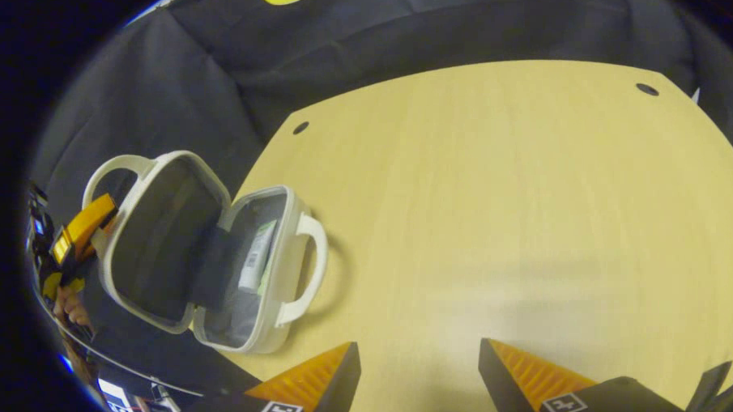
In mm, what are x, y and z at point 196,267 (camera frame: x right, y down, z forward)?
(-314, 110, 385)

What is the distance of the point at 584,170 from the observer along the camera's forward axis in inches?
9.26

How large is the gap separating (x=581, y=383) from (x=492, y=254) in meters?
0.196

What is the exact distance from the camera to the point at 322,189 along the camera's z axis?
46.1cm

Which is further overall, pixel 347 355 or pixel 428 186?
pixel 428 186

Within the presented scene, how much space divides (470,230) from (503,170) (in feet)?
0.347

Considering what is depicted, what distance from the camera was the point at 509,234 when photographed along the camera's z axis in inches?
9.66

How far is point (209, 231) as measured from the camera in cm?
42.4

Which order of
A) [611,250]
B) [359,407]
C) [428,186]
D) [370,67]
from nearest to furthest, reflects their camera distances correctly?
[611,250]
[359,407]
[428,186]
[370,67]

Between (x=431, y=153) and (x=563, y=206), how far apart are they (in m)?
0.212

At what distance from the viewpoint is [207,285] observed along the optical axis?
392mm

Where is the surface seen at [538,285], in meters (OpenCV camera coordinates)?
(0.163, 0.084, 0.199)

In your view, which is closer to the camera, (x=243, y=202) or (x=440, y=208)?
(x=440, y=208)

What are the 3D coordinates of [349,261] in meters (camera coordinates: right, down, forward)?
(-0.024, 0.083, 0.335)

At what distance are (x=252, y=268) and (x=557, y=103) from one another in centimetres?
60.1

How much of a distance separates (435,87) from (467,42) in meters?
0.277

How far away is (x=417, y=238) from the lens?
303mm

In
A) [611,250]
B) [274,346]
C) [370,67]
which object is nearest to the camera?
[611,250]

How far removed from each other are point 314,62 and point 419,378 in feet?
3.277

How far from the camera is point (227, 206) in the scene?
45.0 cm

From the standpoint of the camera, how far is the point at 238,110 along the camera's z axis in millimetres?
934

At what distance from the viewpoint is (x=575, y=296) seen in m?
0.171

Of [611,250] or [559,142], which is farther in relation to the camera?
[559,142]
